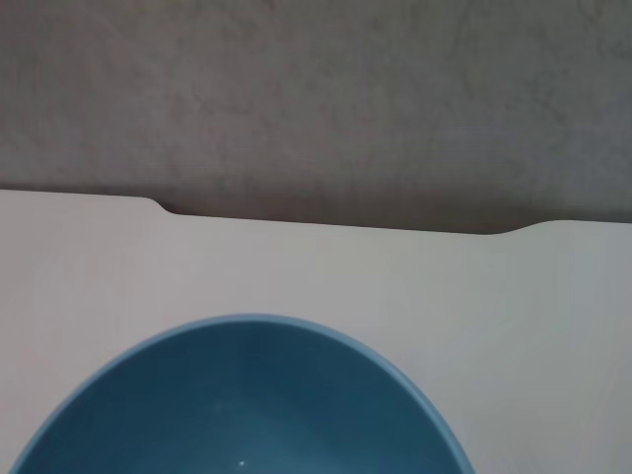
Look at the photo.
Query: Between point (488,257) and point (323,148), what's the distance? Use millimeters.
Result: approximately 167 mm
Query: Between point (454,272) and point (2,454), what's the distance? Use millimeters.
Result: approximately 343 mm
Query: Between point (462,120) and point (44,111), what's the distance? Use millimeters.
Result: approximately 400 mm
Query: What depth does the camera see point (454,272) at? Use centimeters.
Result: approximately 46 cm
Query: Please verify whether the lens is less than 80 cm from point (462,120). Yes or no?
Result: yes
